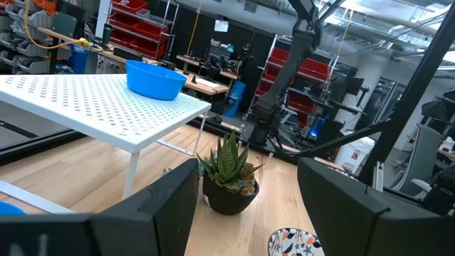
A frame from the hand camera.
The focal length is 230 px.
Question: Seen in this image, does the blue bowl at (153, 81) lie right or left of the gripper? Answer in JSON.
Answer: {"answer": "left"}

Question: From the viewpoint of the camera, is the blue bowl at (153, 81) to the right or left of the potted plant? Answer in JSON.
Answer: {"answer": "left"}

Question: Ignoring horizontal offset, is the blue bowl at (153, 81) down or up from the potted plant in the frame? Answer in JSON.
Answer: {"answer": "up"}

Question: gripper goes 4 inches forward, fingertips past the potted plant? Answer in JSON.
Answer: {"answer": false}

